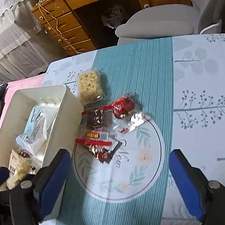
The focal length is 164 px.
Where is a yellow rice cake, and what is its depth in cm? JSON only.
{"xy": [89, 84], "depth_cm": 40.1}
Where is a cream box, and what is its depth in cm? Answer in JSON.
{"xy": [68, 94], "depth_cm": 33.7}
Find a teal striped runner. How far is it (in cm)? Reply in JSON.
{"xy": [140, 63], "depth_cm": 40.6}
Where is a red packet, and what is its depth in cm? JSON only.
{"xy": [123, 104], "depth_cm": 33.1}
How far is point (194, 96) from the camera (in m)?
0.31
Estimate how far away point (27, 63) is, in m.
1.51
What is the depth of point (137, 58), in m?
0.42
